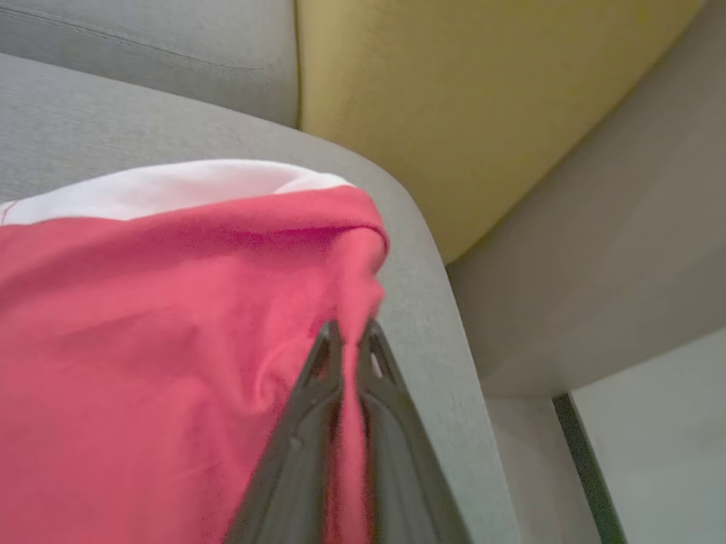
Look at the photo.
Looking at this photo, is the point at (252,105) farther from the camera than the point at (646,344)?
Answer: No.
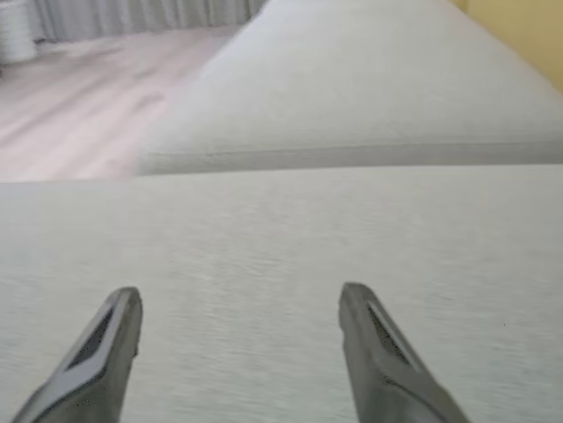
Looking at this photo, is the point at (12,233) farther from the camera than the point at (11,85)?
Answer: No.
